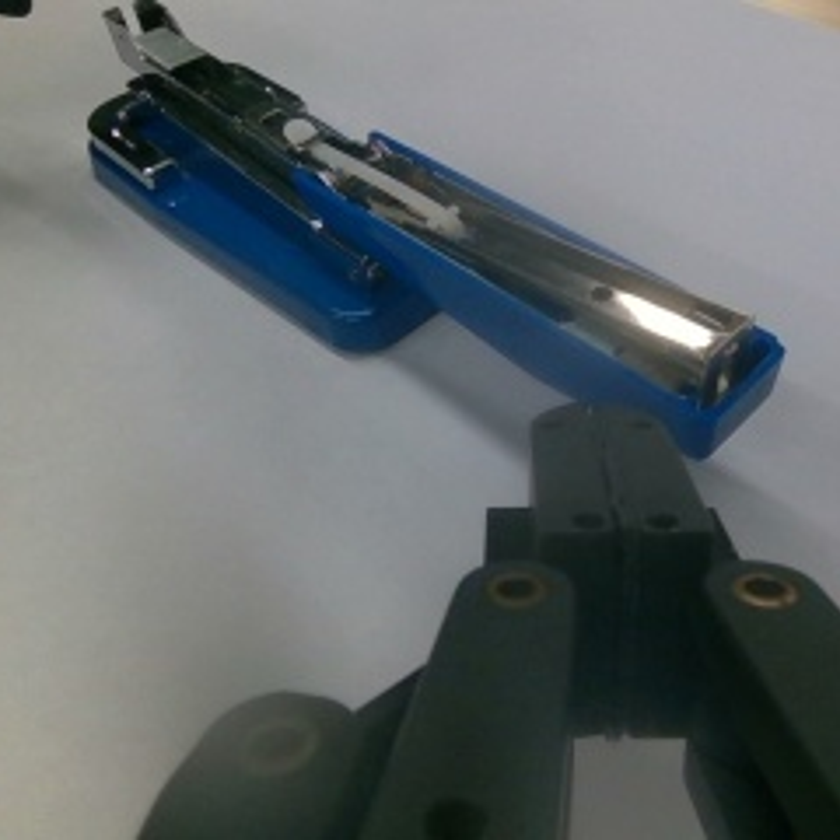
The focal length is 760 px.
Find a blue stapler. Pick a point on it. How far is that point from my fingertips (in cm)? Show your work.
Where the fingertips would meet: at (584, 463), depth ≈ 11.2 cm
Blue stapler: at (362, 236), depth ≈ 16.8 cm
Ahead = object depth - fingertip depth = 16.8 - 11.2 = 5.6 cm
Right of the fingertips ≈ -4.5 cm
Down from the fingertips ≈ -4.7 cm
Distance = √(ahead² + right² + down²) = √(5.6² + (-4.5)² + (-4.7)²) = 8.6 cm
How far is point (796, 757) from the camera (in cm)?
5.1
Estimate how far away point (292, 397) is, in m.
0.171
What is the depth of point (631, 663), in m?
0.075
